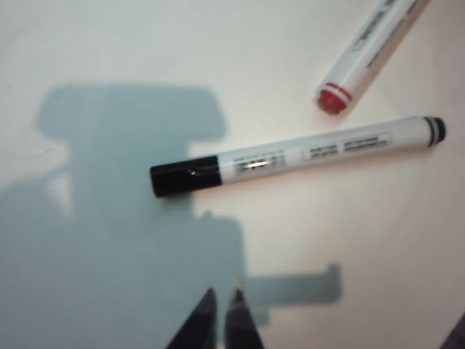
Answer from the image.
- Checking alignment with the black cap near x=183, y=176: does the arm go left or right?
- Hmm, left.
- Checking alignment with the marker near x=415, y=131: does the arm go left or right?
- Hmm, right.
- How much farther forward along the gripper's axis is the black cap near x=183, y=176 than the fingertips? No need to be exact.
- Looks like 8 centimeters.
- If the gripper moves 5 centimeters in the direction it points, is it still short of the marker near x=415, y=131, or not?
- Yes
